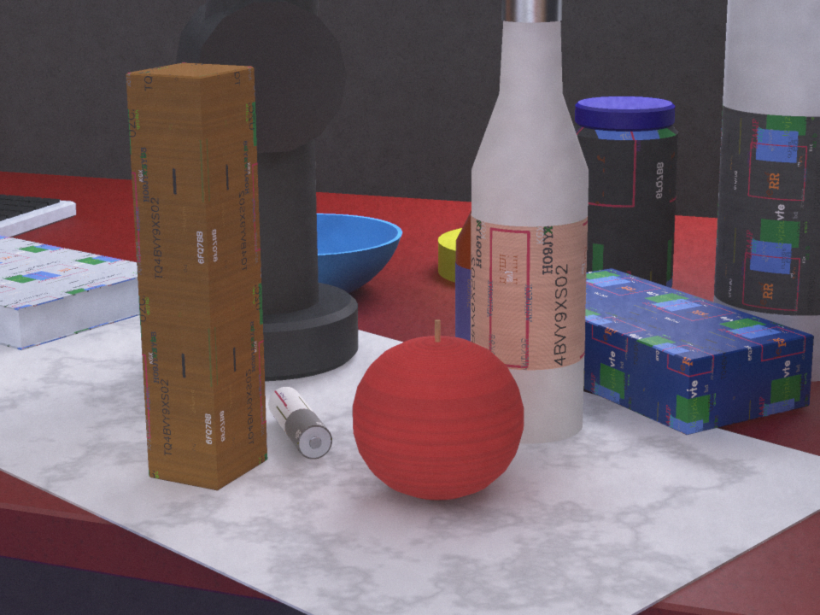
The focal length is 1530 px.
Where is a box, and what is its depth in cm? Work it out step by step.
Location: (198, 270)
Edge pixels: (189, 63), (204, 488)
Span in the image = √((204 - 189)² + (488 - 63)²) = 425 px
Actual span ≈ 20.2 cm
Depth = focal length × actual span / span in the image = 1530 × 20.2 / 425 = 72.7 cm
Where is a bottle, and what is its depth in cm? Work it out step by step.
Location: (532, 227)
Edge pixels: (472, 220), (587, 222)
Span in the image = √((587 - 472)² + (222 - 220)²) = 115 px
Actual span ≈ 5.8 cm
Depth = focal length × actual span / span in the image = 1530 × 5.8 / 115 = 77.2 cm
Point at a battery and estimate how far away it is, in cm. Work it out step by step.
Location: (300, 423)
Edge pixels: (286, 433), (313, 412)
Span in the image = √((313 - 286)² + (433 - 412)²) = 34 px
Actual span ≈ 1.7 cm
Depth = focal length × actual span / span in the image = 1530 × 1.7 / 34 = 76.5 cm
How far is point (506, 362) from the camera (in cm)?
78.3
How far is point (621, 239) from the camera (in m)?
1.043
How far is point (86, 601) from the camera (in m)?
1.676
